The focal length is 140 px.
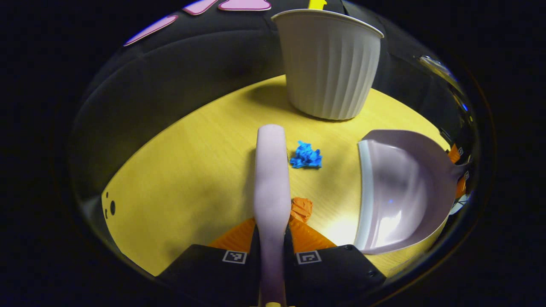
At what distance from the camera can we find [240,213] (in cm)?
16.3

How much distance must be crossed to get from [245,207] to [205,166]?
107 mm

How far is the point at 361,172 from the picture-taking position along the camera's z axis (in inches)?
6.95

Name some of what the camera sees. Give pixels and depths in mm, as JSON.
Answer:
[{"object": "white ribbed garbage bin", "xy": [330, 63], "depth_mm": 137}, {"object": "blue crumpled scrap", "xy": [306, 156], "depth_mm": 190}, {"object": "yellow desktop", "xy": [179, 179], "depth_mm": 199}, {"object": "orange scrap", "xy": [301, 209], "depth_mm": 148}, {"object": "pale lilac broom", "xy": [271, 170], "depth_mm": 131}]

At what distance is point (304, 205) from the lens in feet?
0.495

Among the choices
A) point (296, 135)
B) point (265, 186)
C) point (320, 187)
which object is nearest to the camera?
point (265, 186)

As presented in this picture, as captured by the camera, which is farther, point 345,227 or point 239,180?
point 239,180

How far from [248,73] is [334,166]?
1.070ft

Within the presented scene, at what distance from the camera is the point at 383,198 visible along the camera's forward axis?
0.475ft

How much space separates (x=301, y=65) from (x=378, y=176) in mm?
234

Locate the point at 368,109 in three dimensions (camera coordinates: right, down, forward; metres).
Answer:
(0.247, -0.139, 0.267)

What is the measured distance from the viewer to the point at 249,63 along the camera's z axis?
0.268 metres

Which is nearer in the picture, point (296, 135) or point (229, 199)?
point (229, 199)

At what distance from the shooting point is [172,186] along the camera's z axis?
19.2cm

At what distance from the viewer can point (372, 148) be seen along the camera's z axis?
19.6 centimetres

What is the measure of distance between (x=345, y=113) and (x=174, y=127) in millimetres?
399

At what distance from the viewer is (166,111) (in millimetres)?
226

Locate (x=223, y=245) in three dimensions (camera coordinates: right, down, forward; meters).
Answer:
(-0.038, 0.079, 0.081)
